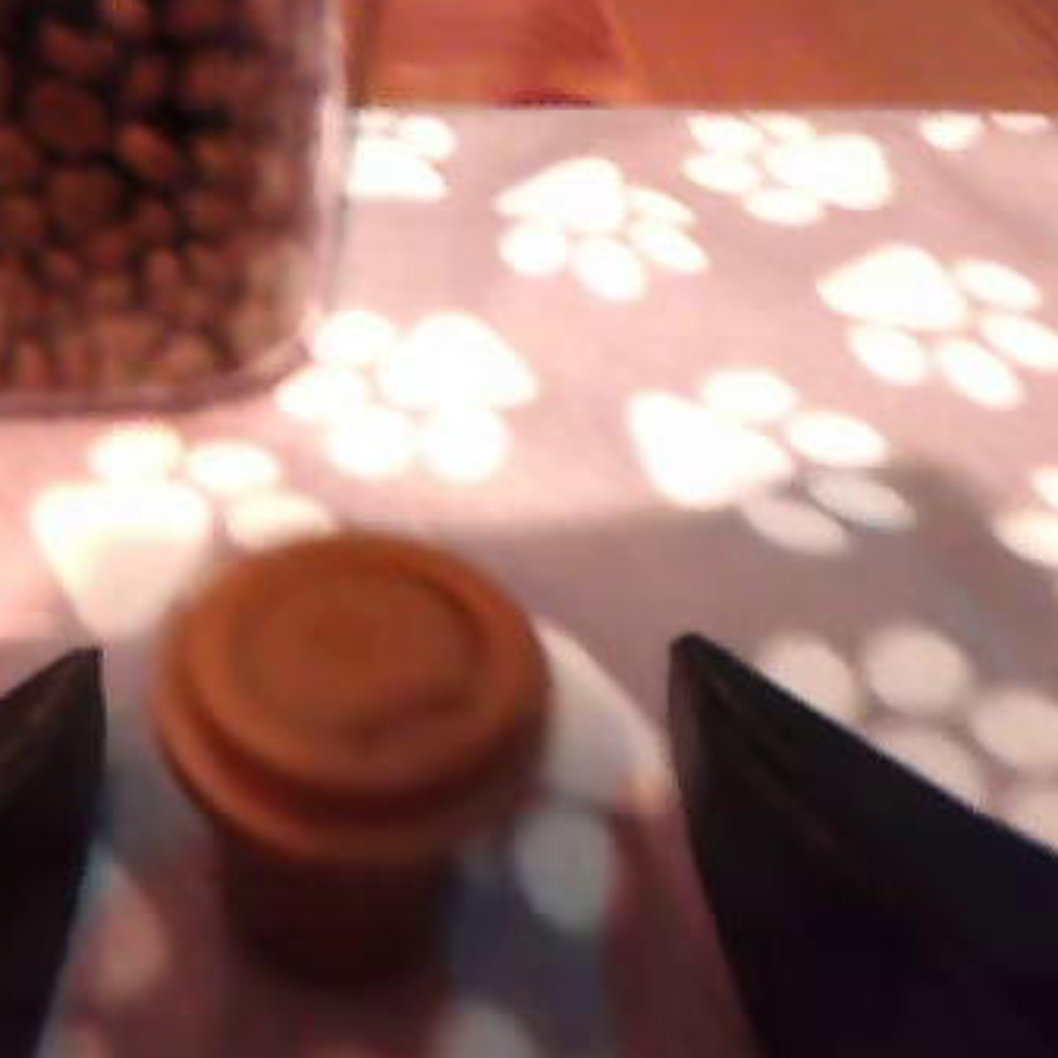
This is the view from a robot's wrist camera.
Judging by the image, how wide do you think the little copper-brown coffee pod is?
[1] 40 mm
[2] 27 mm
[2] 27 mm
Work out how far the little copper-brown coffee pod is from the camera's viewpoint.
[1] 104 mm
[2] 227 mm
[1] 104 mm
